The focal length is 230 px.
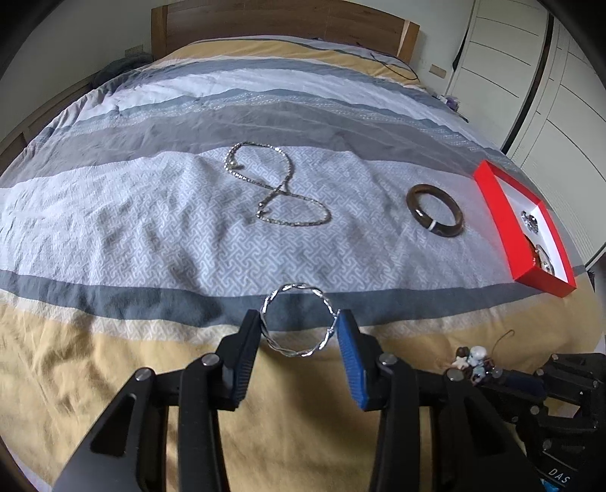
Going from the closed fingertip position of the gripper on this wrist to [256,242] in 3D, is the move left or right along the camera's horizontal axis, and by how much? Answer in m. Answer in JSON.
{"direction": "left", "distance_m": 0.030}

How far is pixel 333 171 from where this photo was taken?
9.17 inches

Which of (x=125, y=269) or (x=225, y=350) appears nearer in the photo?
(x=225, y=350)

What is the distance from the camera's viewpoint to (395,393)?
0.193 feet

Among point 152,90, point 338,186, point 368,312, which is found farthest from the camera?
point 152,90

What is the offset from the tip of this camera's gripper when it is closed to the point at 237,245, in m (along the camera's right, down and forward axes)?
(-0.043, -0.041, 0.028)

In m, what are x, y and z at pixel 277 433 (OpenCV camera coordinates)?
(-0.012, 0.092, 0.094)

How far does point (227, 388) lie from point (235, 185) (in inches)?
6.75

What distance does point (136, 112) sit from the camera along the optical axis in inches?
12.64

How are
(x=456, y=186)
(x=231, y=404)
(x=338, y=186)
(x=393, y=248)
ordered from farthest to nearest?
(x=456, y=186), (x=338, y=186), (x=393, y=248), (x=231, y=404)

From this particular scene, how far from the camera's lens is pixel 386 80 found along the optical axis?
83.0cm

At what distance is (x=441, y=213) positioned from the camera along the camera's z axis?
8.97 inches

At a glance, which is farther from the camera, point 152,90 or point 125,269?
point 152,90

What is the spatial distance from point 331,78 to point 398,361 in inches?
30.53

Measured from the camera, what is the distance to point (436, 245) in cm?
19.6

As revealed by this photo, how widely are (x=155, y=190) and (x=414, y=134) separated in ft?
1.359

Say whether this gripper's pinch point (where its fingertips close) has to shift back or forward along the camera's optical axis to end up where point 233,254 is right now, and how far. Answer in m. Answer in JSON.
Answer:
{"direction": "forward", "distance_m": 0.024}

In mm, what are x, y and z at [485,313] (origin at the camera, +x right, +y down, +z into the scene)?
(168, 53, 157)

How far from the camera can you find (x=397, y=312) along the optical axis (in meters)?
0.146

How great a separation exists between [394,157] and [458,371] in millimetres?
281

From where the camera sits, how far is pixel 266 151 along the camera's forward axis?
0.238m

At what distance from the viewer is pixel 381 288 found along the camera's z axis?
0.154m

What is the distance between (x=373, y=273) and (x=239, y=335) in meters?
0.105

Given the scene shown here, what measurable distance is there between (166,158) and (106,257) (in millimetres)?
136

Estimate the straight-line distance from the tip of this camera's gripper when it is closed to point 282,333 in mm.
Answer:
15

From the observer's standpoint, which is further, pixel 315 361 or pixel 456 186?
pixel 456 186

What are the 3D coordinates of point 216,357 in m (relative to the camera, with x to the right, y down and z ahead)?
(-0.030, 0.037, 0.075)
